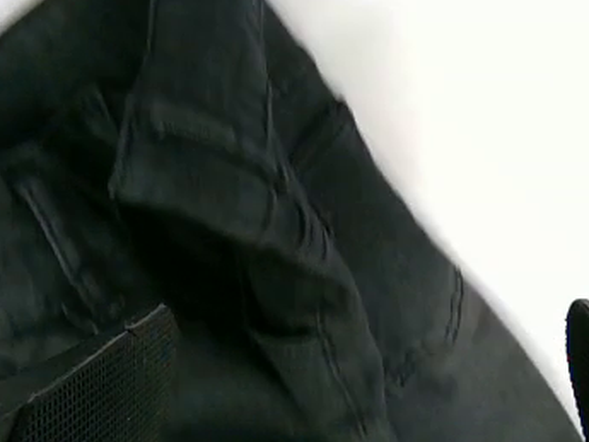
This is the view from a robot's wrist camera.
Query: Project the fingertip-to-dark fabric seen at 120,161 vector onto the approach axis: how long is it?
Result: approx. 0.069 meters
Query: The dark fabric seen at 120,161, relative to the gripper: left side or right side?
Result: left
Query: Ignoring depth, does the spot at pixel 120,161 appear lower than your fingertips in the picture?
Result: no
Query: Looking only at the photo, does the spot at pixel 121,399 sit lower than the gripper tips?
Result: yes
